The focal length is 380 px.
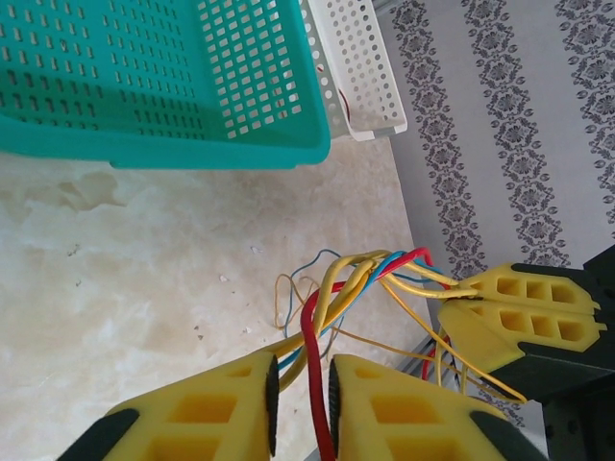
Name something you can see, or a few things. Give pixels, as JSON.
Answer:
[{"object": "cables", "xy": [365, 274]}, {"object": "red cable", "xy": [312, 336]}]

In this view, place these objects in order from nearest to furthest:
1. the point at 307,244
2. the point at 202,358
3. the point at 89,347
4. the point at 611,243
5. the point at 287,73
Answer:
the point at 89,347 → the point at 202,358 → the point at 287,73 → the point at 307,244 → the point at 611,243

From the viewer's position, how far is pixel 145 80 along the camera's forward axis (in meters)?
0.309

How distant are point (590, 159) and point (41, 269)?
765 millimetres

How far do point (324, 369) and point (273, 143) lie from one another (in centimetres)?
25.7

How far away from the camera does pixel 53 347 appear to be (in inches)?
8.81

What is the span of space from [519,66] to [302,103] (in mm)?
551

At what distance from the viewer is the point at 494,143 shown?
0.703 m

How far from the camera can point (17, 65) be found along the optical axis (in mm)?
235

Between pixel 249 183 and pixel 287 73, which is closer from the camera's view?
pixel 287 73

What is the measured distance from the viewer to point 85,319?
241 millimetres

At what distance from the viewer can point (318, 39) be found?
400mm

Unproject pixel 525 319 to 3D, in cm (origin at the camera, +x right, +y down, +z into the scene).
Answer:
(10.5, 4.0, 17.5)

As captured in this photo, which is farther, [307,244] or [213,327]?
[307,244]

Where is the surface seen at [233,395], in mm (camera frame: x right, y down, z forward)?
(-13, 31, 71)

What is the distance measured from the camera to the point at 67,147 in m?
0.154

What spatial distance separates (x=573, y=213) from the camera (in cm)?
64.2

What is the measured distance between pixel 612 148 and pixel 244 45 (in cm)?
61.5
